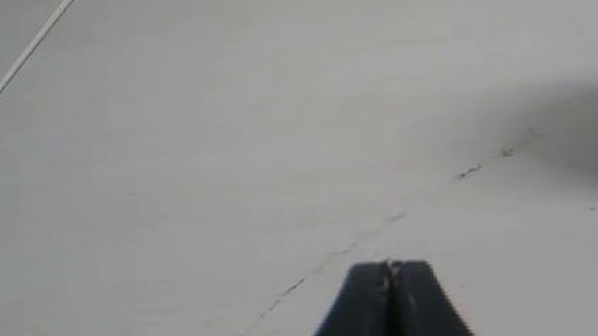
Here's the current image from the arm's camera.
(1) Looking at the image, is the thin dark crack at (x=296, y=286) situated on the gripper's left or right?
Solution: Left, I think.
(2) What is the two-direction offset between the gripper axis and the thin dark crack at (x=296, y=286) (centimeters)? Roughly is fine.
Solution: Move the gripper 4 cm left and 11 cm down.
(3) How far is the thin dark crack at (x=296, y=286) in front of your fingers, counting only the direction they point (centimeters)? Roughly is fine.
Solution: Approx. 18 cm.
